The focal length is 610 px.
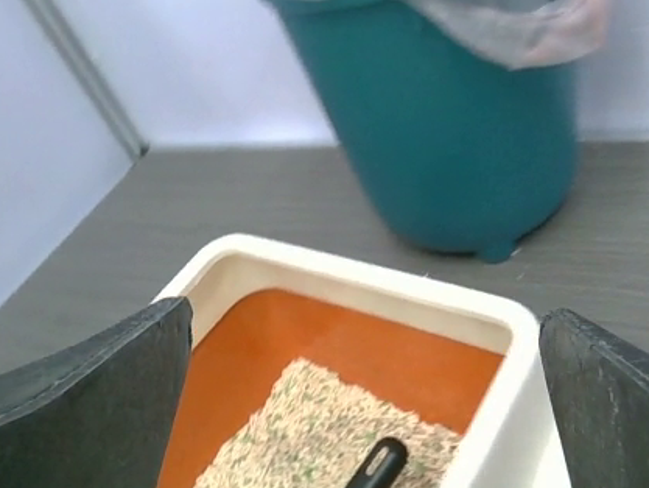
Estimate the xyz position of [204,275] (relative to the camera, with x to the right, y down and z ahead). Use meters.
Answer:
(-0.078, 0.020, 0.407)

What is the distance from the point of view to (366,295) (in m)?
0.357

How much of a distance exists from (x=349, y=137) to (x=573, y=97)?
0.603 feet

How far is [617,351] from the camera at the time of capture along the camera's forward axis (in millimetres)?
105

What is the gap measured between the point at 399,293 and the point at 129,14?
0.663 meters

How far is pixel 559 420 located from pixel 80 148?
921mm

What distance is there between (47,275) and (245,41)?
15.18 inches

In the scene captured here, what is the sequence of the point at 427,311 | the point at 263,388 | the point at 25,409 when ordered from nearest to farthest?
1. the point at 25,409
2. the point at 427,311
3. the point at 263,388

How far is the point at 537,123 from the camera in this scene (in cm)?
44.7

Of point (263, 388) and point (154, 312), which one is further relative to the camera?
point (263, 388)

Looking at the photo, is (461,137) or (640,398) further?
(461,137)

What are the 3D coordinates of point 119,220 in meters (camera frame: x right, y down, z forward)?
(-0.272, -0.031, 0.835)

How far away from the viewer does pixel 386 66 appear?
40.4 centimetres

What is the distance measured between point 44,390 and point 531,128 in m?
0.419

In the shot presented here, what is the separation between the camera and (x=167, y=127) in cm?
95.8

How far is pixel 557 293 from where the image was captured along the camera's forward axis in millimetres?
486

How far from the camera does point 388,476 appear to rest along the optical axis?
14.11 inches

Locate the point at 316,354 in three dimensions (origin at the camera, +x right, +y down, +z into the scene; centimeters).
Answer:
(-0.5, 8.6, 47.5)

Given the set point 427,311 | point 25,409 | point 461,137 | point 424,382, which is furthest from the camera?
point 461,137

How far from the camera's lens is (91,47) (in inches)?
35.46

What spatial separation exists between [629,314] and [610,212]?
118mm

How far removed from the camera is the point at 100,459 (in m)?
0.106

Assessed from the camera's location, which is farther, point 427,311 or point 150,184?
point 150,184
